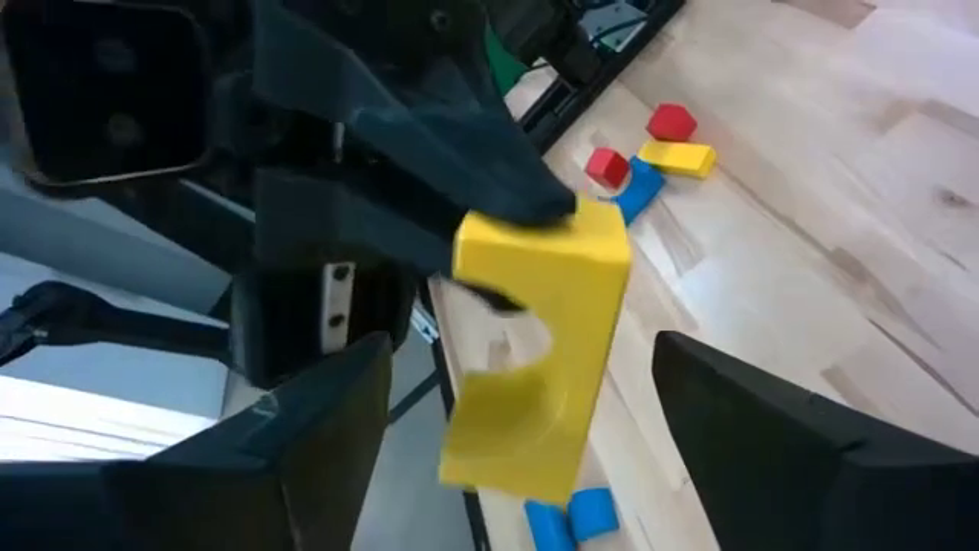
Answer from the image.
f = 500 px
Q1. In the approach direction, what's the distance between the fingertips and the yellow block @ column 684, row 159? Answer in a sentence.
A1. Along the tool axis, the yellow block @ column 684, row 159 sits beyond the tool tip by 37 cm.

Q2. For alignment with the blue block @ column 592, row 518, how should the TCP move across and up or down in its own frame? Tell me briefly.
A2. Go 7 cm to the right and 26 cm down.

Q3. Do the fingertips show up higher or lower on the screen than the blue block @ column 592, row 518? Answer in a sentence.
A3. The fingertips are higher in the image.

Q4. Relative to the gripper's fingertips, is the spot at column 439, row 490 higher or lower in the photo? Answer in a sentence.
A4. The spot at column 439, row 490 is lower in the photo.

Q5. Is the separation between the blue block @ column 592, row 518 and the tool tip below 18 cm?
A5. No

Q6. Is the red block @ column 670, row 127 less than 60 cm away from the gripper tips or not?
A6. Yes

